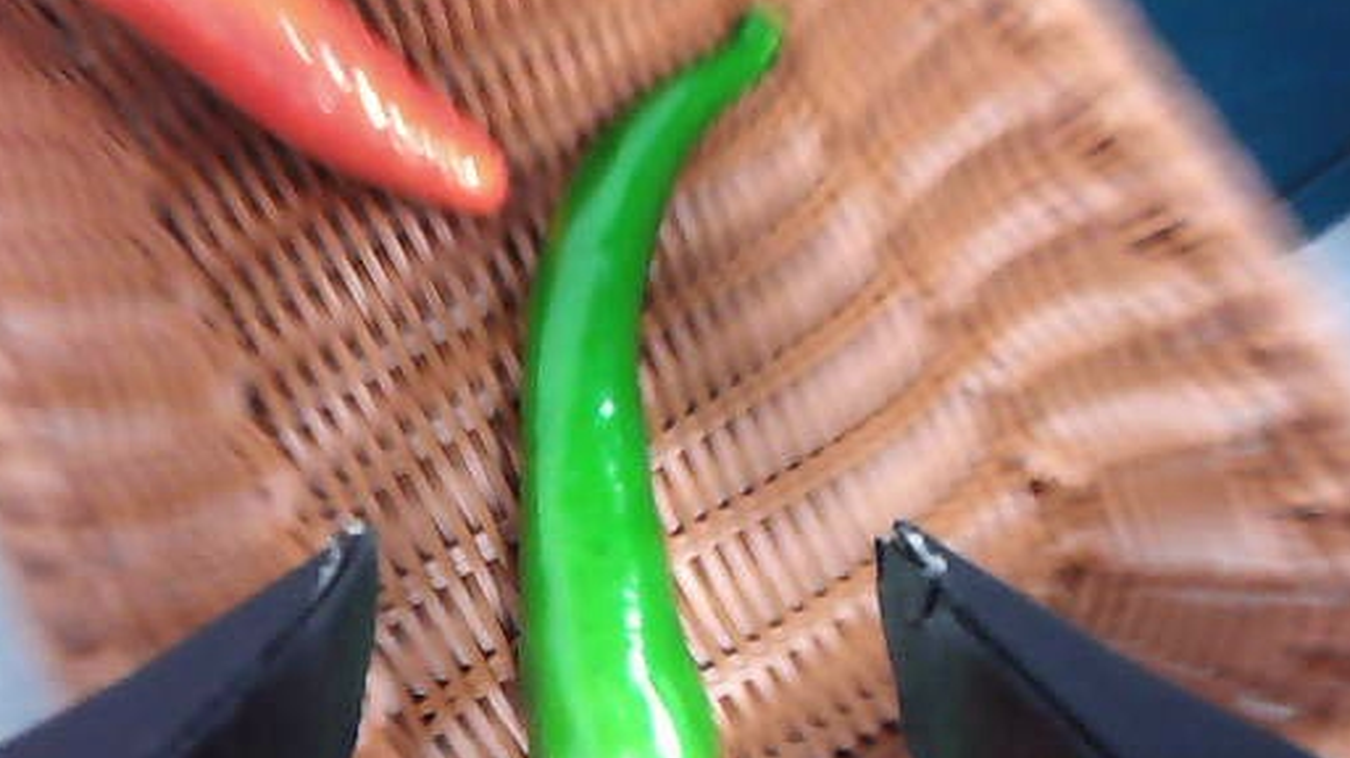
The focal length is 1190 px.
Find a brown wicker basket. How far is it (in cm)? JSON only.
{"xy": [977, 296], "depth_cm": 23.6}
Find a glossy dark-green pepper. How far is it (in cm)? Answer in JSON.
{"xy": [622, 711], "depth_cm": 19.7}
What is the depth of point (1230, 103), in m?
0.27
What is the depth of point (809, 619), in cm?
23.3
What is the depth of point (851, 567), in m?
0.24
